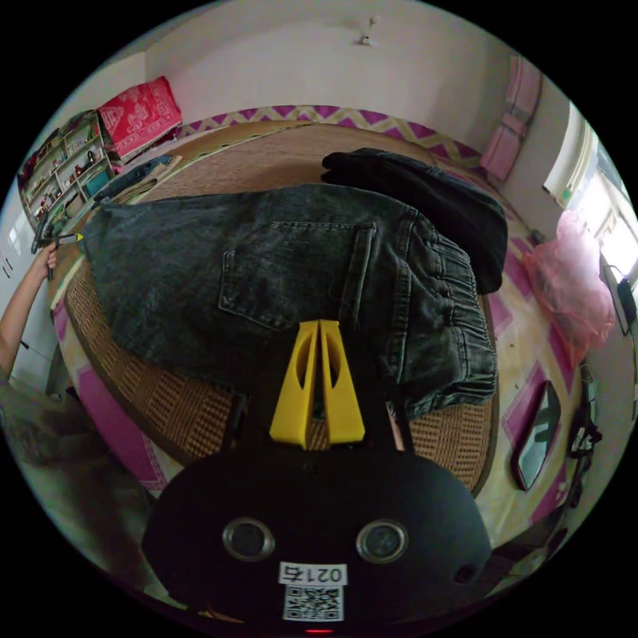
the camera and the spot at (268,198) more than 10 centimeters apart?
yep
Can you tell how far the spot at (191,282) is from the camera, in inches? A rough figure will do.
Approximately 9 inches.
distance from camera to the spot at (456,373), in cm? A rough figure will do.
15 centimeters.
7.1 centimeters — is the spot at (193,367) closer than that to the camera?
nope
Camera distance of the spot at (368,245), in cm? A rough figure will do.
Depth: 23 centimeters.
